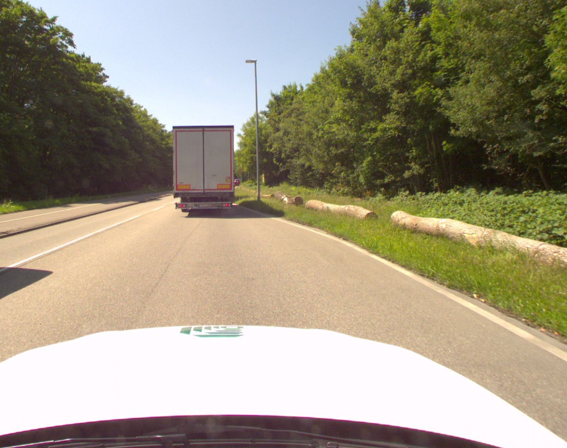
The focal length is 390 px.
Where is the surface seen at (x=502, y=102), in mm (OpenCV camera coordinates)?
(6852, -3941, 13859)

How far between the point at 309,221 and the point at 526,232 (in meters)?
6.04

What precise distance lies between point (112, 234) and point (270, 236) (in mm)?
4582

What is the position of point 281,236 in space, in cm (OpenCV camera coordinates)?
(-16, 29, 1067)

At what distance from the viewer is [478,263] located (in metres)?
6.22

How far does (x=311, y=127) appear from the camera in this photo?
29967mm

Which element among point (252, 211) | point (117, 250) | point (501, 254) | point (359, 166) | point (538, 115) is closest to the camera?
point (501, 254)

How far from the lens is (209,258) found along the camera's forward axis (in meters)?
7.53

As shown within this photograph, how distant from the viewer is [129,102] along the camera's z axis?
50.1 meters

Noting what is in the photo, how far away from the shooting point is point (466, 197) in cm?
1471

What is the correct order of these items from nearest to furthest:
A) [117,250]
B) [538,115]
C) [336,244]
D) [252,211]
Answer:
1. [117,250]
2. [336,244]
3. [538,115]
4. [252,211]

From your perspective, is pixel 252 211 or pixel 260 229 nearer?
pixel 260 229

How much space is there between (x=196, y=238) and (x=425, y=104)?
13.8m

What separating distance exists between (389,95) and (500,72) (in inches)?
294

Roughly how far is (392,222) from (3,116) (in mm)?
28123

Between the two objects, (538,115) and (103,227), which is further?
(538,115)

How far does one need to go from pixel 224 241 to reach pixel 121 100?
4726cm

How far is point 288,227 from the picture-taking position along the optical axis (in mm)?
12369

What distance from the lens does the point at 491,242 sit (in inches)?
308

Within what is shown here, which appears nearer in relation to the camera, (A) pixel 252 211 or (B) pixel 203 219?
(B) pixel 203 219

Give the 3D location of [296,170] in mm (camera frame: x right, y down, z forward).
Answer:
(1098, -5925, 43947)

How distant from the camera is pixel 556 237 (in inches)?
331

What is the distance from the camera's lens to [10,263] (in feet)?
23.0
